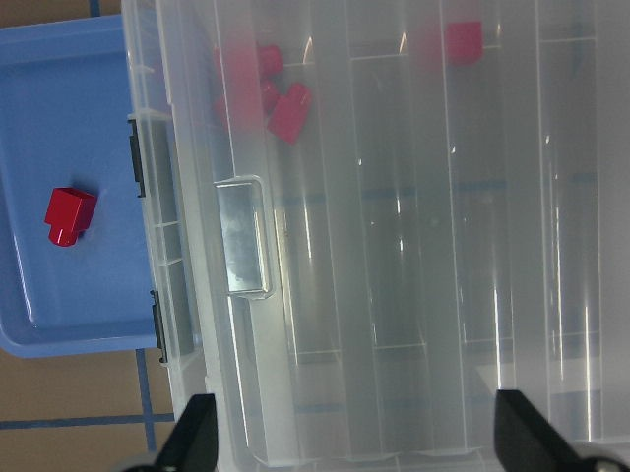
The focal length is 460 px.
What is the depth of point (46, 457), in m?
0.529
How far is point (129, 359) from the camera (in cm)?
51.0
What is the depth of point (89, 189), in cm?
48.4
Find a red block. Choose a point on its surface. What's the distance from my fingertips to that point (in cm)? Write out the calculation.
Where the fingertips would meet: at (353, 401), depth ≈ 16.0 cm
Red block: at (69, 217), depth ≈ 46.3 cm
Forward = object depth - fingertip depth = 46.3 - 16.0 = 30.3 cm
Right of the fingertips ≈ -26.4 cm
Down from the fingertips ≈ -7.8 cm
Distance = √(forward² + right² + down²) = √(30.3² + (-26.4)² + (-7.8)²) = 40.9 cm
